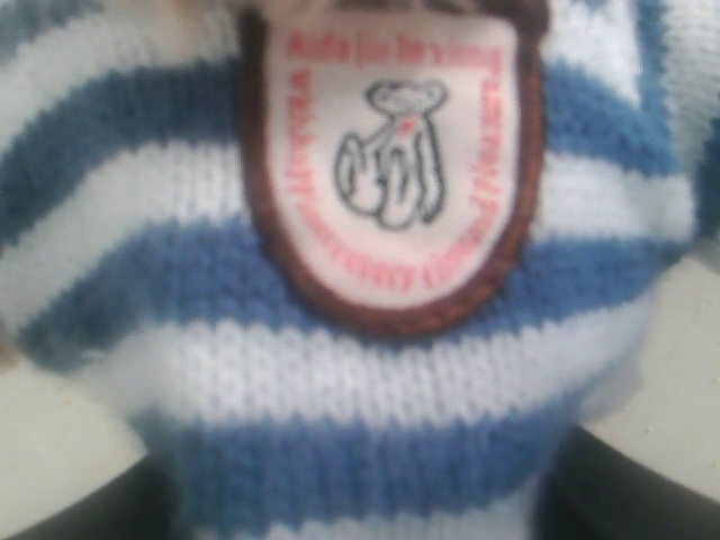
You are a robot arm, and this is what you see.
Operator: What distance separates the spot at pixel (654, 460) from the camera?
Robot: around 21.0cm
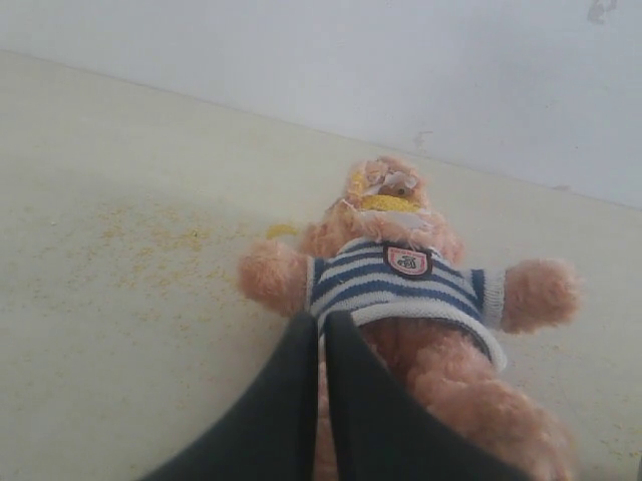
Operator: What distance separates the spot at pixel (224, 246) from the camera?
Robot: around 42.4cm
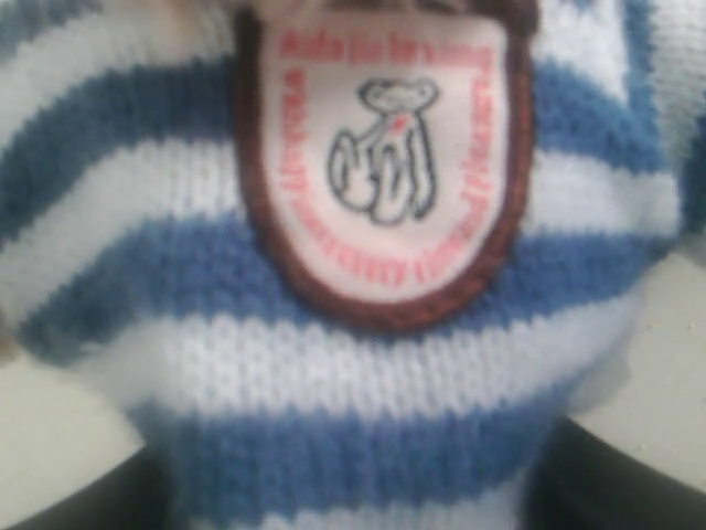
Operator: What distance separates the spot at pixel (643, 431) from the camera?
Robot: around 21.1cm
